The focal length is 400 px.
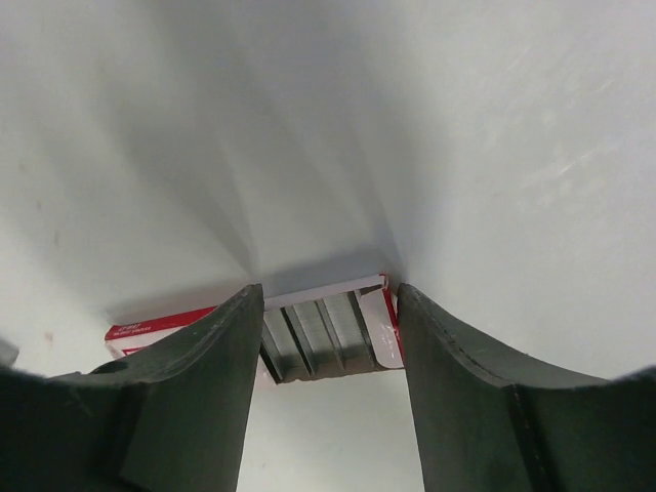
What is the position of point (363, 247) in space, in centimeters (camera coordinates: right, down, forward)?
(1.1, 0.0, 14.1)

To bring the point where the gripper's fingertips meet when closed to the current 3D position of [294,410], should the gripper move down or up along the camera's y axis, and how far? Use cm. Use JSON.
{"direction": "down", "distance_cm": 5.8}

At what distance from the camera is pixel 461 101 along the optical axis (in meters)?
0.115

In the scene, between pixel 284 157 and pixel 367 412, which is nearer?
pixel 284 157

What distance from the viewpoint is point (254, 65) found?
118 mm

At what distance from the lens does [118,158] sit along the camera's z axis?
13.9cm

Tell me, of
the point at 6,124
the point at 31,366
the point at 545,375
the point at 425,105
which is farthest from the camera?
the point at 31,366

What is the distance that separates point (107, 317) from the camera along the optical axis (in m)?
0.176

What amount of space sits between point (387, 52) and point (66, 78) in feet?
0.338

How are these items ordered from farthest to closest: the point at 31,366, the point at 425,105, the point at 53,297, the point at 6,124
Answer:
1. the point at 31,366
2. the point at 53,297
3. the point at 6,124
4. the point at 425,105

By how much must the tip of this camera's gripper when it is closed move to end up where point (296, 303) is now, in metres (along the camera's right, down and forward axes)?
(-0.012, 0.004, 0.003)

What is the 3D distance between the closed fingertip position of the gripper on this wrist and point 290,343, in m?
0.029

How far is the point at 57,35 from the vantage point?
12.2 cm

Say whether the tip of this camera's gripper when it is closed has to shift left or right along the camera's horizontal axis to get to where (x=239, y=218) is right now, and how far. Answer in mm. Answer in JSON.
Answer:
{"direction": "left", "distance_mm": 32}

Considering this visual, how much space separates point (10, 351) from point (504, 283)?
230 millimetres

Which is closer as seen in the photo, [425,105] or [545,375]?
[545,375]

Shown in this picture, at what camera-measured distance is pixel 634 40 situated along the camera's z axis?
102 mm

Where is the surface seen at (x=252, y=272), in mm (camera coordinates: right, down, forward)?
(-30, 9, 153)

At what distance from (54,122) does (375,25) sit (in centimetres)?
11.2

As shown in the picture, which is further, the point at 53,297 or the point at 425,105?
the point at 53,297

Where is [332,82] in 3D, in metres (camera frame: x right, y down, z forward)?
(0.000, -0.049, 0.118)

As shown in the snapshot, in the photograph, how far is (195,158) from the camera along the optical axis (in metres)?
0.135

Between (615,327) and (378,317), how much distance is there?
0.277 ft

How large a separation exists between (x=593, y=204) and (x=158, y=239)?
0.494 feet

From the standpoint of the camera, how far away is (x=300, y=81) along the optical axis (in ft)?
0.389

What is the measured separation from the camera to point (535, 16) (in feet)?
0.338

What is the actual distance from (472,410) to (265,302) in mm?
101
